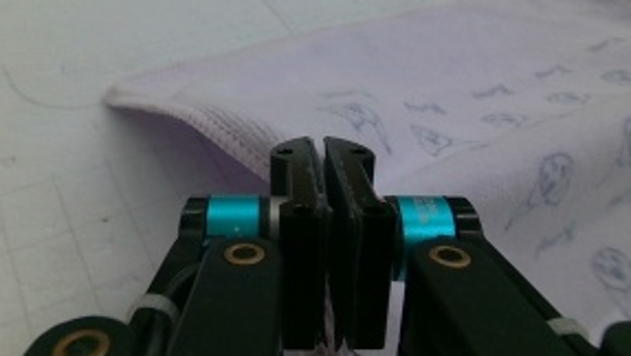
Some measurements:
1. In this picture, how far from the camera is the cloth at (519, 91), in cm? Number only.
27.0
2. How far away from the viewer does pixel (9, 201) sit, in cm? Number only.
15.7
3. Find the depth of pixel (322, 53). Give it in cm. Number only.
25.3
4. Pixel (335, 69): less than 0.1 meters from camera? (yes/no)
No.
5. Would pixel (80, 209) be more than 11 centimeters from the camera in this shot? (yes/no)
Yes.
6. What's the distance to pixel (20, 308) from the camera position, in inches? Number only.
5.4
